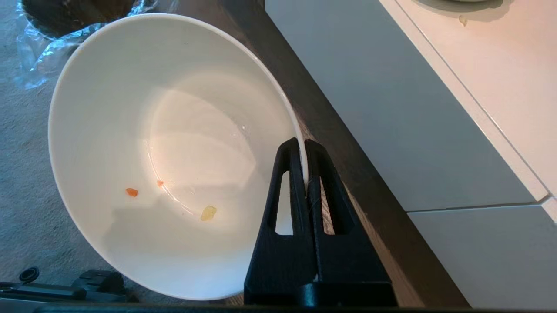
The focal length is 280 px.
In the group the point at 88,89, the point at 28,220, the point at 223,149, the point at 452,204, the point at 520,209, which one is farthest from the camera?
the point at 28,220

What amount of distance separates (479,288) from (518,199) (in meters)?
0.26

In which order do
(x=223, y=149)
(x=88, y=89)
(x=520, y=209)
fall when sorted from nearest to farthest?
(x=88, y=89) → (x=223, y=149) → (x=520, y=209)

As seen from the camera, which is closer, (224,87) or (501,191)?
(224,87)

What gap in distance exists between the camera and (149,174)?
179 mm

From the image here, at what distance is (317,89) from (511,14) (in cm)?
45.5

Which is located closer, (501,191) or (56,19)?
(501,191)

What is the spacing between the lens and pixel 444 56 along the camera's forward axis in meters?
0.35

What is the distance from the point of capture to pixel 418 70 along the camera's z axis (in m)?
0.36

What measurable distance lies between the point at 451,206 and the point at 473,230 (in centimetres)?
4.6

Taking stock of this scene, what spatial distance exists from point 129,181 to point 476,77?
39.3cm

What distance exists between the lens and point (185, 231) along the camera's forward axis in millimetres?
178

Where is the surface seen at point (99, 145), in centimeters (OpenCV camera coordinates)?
(-10.0, -0.7, 15.7)

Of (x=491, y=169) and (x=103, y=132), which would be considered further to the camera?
(x=491, y=169)

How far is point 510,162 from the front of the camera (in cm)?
32.1

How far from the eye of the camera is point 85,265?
2.072ft

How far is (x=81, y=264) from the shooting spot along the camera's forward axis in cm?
63.2

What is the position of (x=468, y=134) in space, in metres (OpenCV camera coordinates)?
(0.237, -0.030, 0.348)

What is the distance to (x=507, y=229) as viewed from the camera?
1.225 feet

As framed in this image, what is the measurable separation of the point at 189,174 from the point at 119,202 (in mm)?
43

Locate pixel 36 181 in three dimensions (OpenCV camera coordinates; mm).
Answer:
(-578, 54, 669)

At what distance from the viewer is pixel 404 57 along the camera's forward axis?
1.229 ft

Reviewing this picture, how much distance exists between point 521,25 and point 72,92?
49.7 centimetres
